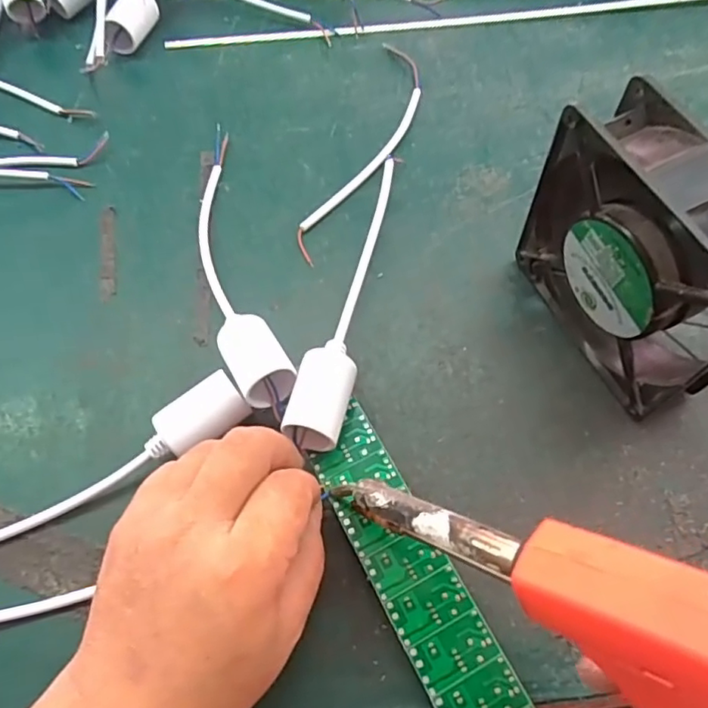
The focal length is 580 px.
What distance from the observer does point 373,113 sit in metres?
0.41

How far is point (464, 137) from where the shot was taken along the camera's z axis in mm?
399

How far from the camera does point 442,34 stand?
17.57 inches

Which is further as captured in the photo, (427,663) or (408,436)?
(408,436)

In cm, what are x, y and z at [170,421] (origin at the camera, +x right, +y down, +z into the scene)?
(-8.9, 3.3, 28.0)

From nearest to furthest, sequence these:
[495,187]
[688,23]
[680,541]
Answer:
[680,541], [495,187], [688,23]

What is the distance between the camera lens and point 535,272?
33.5 centimetres

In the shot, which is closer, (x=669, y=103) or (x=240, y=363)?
(x=669, y=103)

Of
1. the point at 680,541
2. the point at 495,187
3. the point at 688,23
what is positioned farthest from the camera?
the point at 688,23

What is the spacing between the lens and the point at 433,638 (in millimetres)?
248

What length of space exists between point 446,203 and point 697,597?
276mm

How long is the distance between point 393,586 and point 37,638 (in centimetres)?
16.6

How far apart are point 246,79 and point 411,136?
13.3 centimetres

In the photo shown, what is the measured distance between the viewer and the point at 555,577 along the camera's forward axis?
0.569 ft

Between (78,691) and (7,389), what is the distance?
0.577 feet

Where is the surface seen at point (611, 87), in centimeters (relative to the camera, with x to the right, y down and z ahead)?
(18.8, -19.5, 42.0)

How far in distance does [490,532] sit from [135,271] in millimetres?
261

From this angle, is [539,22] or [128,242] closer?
[128,242]

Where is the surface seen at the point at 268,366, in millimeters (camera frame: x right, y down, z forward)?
(-43, 6, 290)

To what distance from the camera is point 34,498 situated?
0.960 feet

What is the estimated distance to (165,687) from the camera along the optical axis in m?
0.20

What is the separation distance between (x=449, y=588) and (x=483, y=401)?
0.10 meters

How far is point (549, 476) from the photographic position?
294 millimetres
